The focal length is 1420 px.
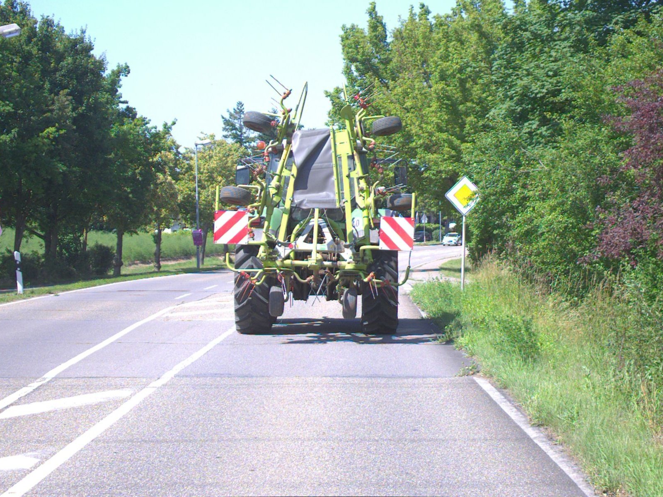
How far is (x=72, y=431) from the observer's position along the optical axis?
1045 cm

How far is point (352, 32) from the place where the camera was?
67.2 metres

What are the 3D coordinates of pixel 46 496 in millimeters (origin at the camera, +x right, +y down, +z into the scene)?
(-1592, 1376, 7933)

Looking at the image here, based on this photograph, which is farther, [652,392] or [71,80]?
[71,80]

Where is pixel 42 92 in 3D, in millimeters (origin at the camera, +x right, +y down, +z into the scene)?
(-10812, -5796, 53125)

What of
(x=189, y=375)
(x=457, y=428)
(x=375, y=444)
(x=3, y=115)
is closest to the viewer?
(x=375, y=444)

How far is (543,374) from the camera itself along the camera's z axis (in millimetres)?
12629

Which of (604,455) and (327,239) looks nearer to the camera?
(604,455)

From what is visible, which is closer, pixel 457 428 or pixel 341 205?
pixel 457 428

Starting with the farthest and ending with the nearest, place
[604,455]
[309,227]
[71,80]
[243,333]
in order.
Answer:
[71,80] > [243,333] > [309,227] > [604,455]

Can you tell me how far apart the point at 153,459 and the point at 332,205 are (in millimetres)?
8362

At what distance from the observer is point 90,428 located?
420 inches

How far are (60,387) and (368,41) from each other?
54.1 meters

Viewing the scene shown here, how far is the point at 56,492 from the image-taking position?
810 centimetres

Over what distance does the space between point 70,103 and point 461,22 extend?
21.9m

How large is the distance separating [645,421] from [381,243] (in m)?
8.92

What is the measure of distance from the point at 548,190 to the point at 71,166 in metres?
31.7

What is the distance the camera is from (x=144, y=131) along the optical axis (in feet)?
203

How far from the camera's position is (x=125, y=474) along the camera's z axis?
870cm

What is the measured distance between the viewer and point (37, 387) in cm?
1347

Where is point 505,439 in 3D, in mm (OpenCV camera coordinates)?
(1239, 1347, 10102)

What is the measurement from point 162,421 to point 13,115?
42893 mm

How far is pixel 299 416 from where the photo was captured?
11.3 metres
